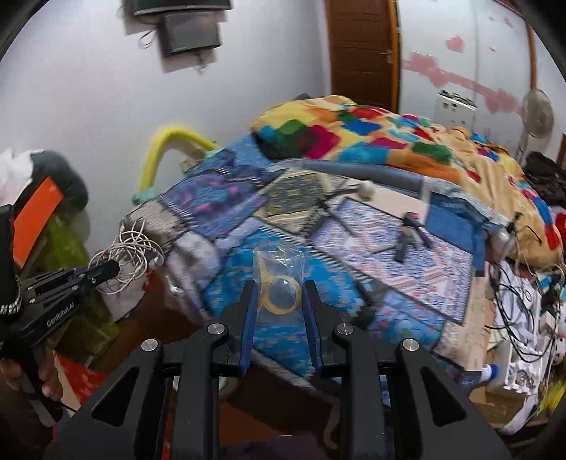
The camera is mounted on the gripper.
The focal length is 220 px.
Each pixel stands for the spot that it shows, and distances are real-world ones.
### Say how far the spot at [281, 230] is from the spot at [178, 179].
1.059 m

### Which of these two is further from the camera: the spot at [213, 78], the spot at [281, 230]?
The spot at [213, 78] sits farther back.

### Find how much deeper the spot at [178, 179] is than the spot at [262, 336] in this image.
0.878 m more distance.

